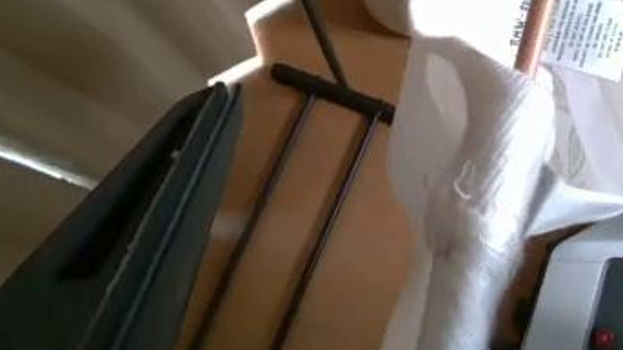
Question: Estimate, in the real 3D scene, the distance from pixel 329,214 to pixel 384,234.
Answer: 0.13 m

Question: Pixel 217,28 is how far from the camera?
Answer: 1.31 m

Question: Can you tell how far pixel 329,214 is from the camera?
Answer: 1.38 m

